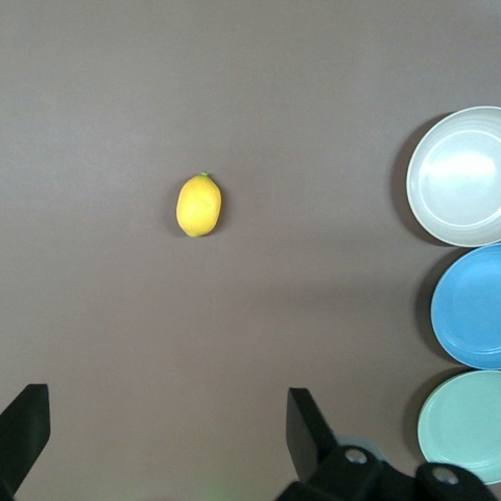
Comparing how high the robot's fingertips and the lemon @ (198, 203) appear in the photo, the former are lower.
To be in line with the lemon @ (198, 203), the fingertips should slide 1.6cm to the right.
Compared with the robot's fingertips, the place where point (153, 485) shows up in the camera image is lower.
